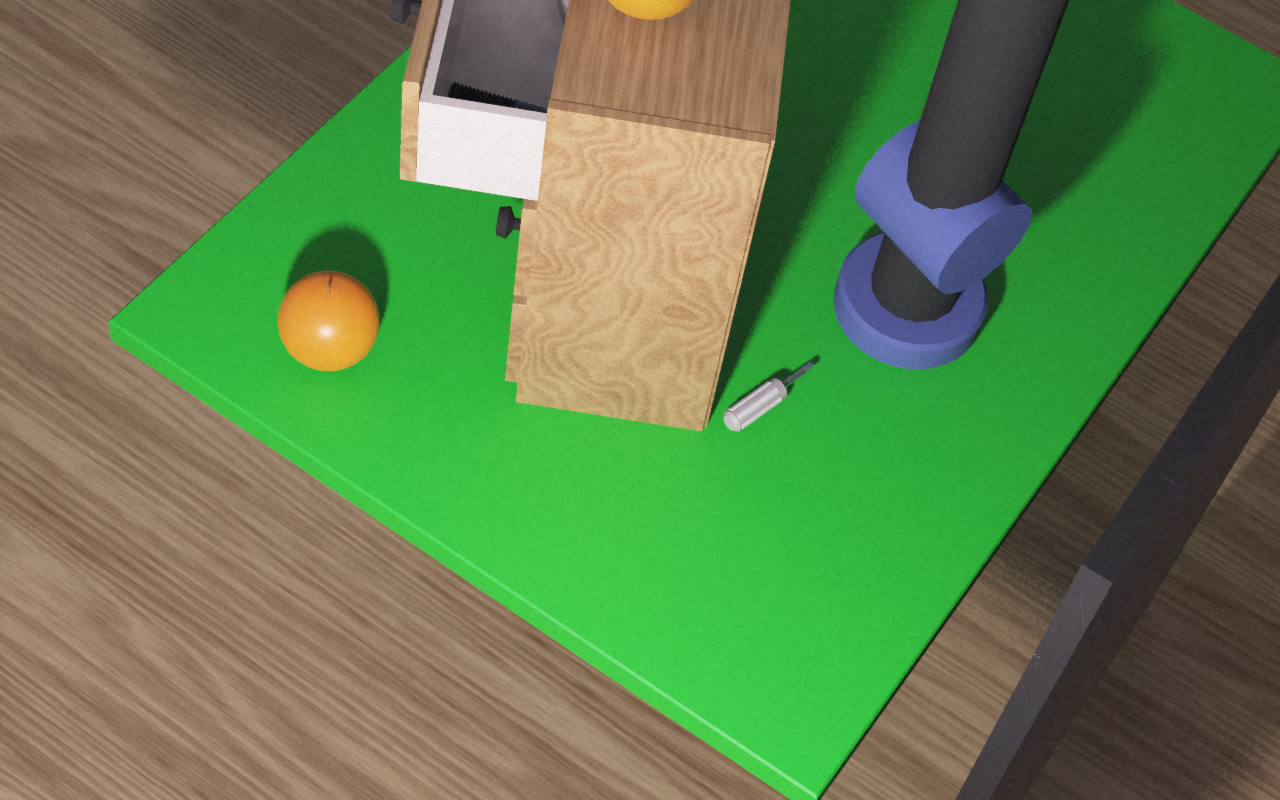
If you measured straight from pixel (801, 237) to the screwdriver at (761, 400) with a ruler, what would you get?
about 0.7 ft
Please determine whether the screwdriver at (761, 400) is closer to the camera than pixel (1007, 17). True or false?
false
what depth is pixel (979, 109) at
about 5.5 ft
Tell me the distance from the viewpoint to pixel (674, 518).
about 5.9 ft
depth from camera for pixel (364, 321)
about 5.9 ft
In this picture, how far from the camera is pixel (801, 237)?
about 6.5 ft
